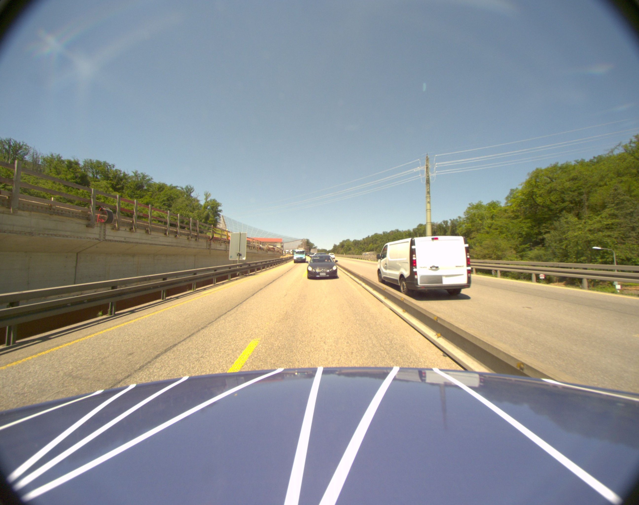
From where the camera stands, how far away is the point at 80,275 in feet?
33.7

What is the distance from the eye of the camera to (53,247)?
8.64 metres

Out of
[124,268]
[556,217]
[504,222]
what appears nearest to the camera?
[124,268]

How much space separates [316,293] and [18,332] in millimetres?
7429

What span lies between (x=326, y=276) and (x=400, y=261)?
5856mm

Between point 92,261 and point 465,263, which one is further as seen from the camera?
point 92,261

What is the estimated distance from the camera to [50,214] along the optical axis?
8243 millimetres

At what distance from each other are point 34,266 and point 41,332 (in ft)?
19.2

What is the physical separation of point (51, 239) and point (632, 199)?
68.4 meters

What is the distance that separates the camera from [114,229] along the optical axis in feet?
35.1

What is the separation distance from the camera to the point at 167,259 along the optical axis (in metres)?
16.2

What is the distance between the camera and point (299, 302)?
7634 mm

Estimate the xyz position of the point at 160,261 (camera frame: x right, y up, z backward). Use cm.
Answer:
(-1110, -42, -1554)

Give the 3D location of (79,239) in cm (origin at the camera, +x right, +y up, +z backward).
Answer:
(-994, 65, -924)

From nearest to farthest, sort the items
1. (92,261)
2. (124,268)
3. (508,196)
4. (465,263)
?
(465,263) < (92,261) < (124,268) < (508,196)

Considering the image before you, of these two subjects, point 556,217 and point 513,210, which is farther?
point 513,210

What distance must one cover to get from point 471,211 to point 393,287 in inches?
3050

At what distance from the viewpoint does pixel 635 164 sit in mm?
44110

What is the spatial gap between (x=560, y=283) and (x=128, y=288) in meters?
59.8

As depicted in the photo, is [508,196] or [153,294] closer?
[153,294]

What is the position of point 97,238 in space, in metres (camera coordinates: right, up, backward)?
(-9.97, 0.74, -10.04)

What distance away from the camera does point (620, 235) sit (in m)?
34.1

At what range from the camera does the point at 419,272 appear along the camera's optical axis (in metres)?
6.18
